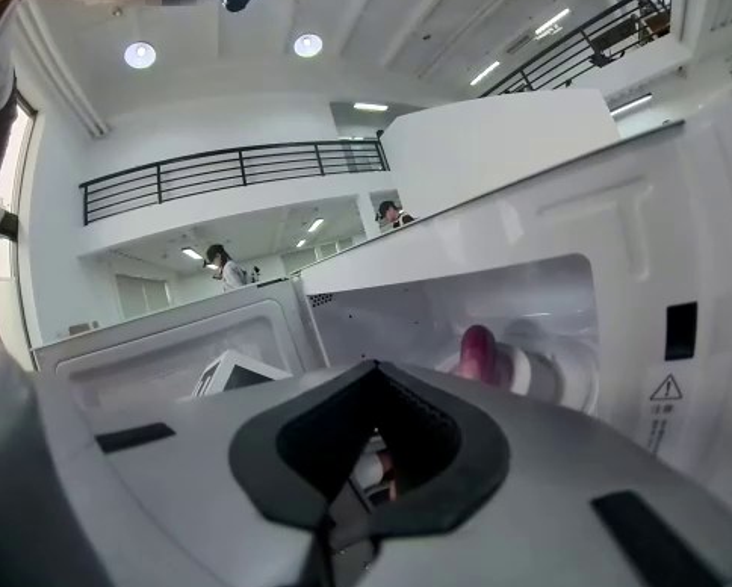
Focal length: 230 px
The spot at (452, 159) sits 304 centimeters from the camera.
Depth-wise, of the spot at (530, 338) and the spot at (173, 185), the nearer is the spot at (530, 338).
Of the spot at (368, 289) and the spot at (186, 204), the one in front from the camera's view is the spot at (368, 289).
